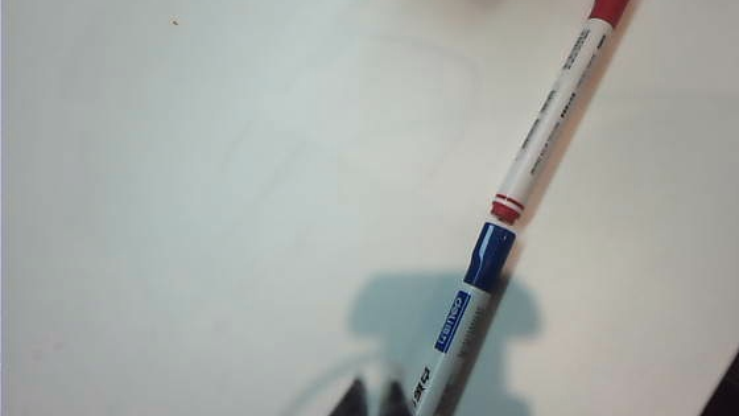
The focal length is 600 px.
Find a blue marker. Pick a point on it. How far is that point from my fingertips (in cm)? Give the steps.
Where the fingertips would meet: at (374, 404), depth ≈ 9.5 cm
Blue marker: at (453, 346), depth ≈ 27.1 cm
Forward = object depth - fingertip depth = 27.1 - 9.5 = 17.6 cm
Right of the fingertips ≈ 1.8 cm
Down from the fingertips ≈ 4.5 cm
Straight-line distance = √(forward² + right² + down²) = √(17.6² + 1.8² + 4.5²) = 18.3 cm
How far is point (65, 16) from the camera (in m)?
0.381
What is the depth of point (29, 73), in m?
0.373
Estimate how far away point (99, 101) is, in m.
0.359
